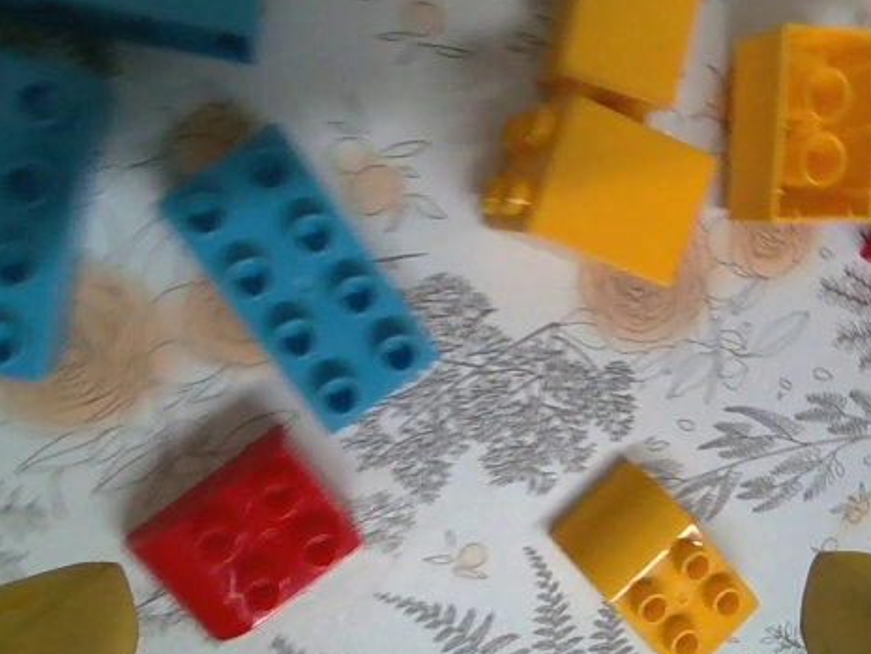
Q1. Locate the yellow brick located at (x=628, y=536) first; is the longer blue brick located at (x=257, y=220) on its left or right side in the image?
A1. left

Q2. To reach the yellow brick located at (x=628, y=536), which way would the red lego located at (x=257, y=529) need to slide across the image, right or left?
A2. right

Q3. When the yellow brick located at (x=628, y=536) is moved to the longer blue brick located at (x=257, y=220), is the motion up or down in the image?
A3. up

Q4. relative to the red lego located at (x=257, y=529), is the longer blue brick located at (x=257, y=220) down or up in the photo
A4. up

